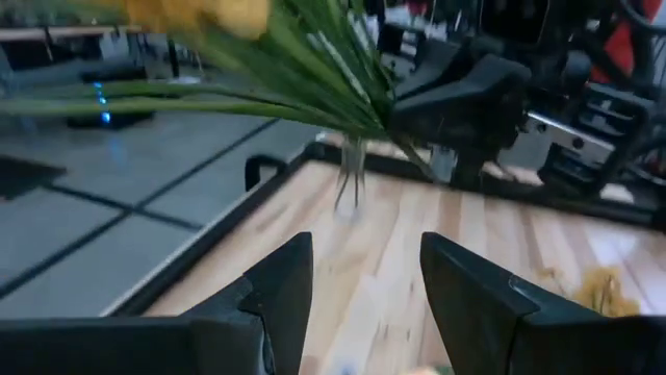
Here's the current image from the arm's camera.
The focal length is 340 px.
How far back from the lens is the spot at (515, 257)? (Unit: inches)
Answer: Estimated at 21.6 inches.
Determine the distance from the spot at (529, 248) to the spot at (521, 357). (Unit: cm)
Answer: Estimated: 59.9 centimeters.
